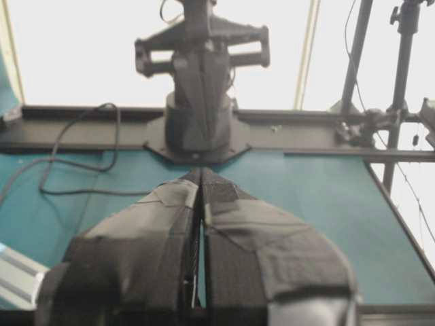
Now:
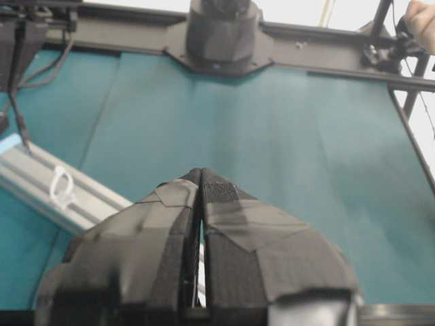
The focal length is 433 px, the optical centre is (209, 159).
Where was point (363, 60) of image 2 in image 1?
[337, 138]
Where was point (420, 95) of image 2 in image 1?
[398, 166]
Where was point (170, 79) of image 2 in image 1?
[152, 172]
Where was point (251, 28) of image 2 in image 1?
[226, 116]
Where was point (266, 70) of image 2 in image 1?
[244, 156]
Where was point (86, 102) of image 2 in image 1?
[68, 202]
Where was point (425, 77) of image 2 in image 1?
[398, 147]
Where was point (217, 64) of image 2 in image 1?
[196, 154]
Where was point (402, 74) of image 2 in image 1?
[376, 147]
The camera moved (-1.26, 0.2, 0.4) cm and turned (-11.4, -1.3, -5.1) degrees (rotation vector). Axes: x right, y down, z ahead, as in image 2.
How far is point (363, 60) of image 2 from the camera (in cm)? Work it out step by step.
Match in image 1: (337, 138)
Lens distortion: small
Corrected for the turn = (337, 138) rotated by (11.4, 1.3, 5.1) degrees = (357, 62)
Disparity in x = 357 − 363 = -6 px, too small to triangulate
Depth ≈ 86.9 cm
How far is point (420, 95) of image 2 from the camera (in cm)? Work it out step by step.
Match in image 1: (398, 166)
Lens distortion: small
Corrected for the turn = (398, 166) rotated by (11.4, 1.3, 5.1) degrees = (415, 96)
Disparity in x = 415 − 420 = -5 px, too small to triangulate
Depth ≈ 78.6 cm
